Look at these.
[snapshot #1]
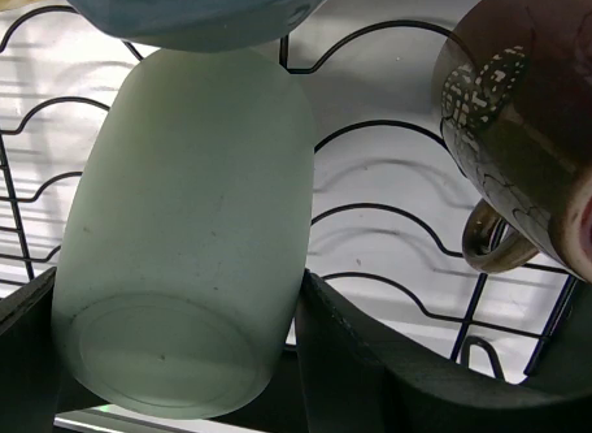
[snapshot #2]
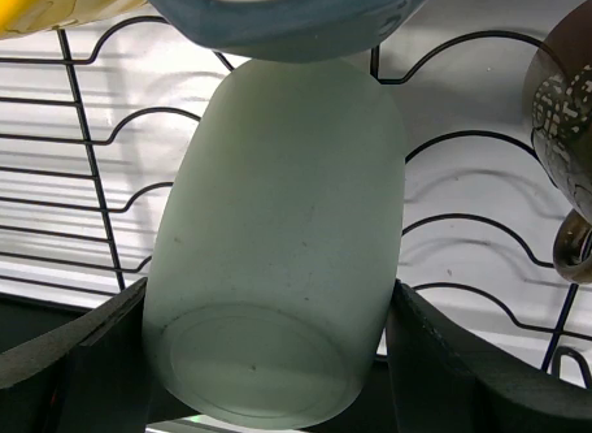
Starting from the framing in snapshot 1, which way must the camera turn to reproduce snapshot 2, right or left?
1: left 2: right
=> 1
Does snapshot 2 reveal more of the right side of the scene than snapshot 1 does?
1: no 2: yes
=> 1
